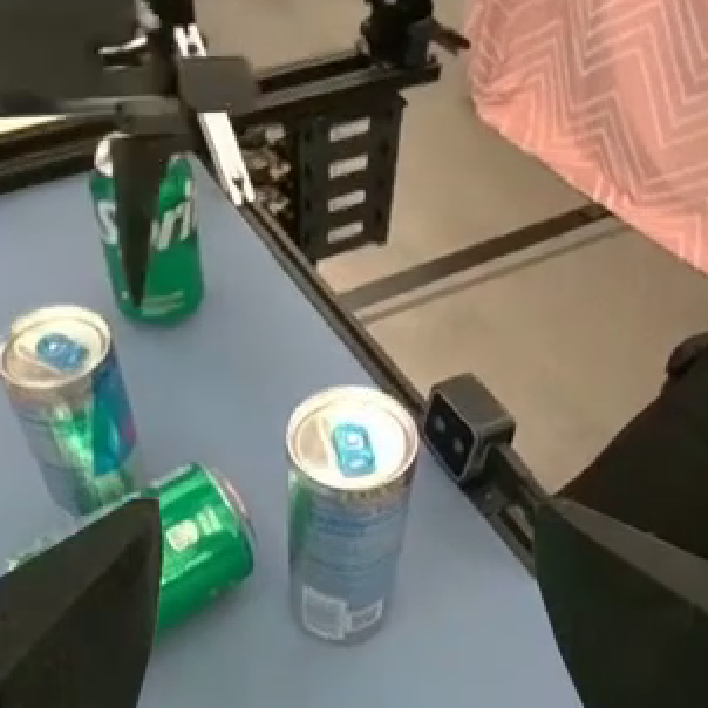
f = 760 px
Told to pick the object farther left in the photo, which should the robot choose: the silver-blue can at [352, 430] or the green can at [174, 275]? the green can
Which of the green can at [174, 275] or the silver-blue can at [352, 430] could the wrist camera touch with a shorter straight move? the silver-blue can
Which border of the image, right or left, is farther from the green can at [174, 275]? right
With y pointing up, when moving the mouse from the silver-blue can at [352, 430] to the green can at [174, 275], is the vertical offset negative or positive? positive
